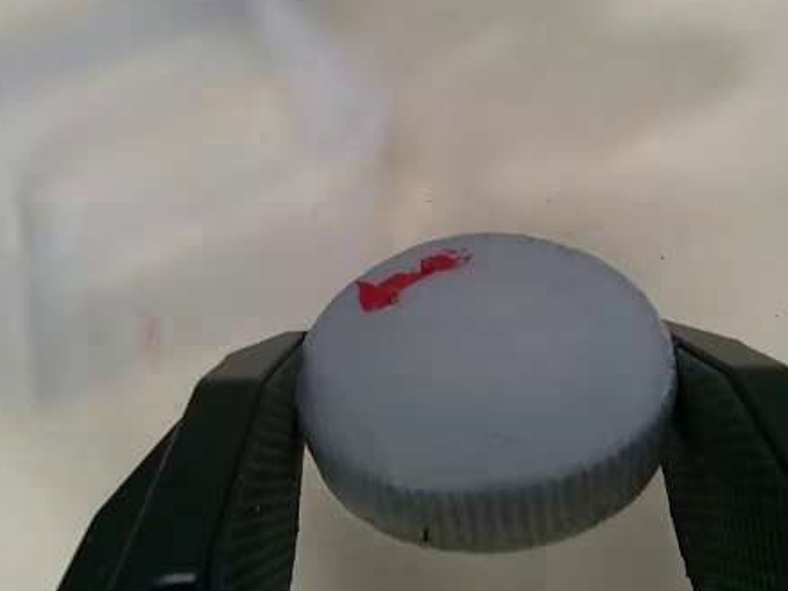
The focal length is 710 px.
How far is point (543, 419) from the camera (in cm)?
7.7
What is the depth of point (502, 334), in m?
0.087
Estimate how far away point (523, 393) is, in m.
0.080
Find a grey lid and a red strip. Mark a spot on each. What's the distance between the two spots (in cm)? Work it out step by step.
Grey lid: at (486, 409), depth ~ 7.8 cm
Red strip: at (378, 296), depth ~ 9.6 cm
Gap in the image plane ~ 1.8 cm
Depth gap = 9.6 - 7.8 = 1.8 cm
Total distance = sqrt(gap in the image plane**2 + depth gap**2) = sqrt(1.8**2 + 1.8**2) = 2.5 cm
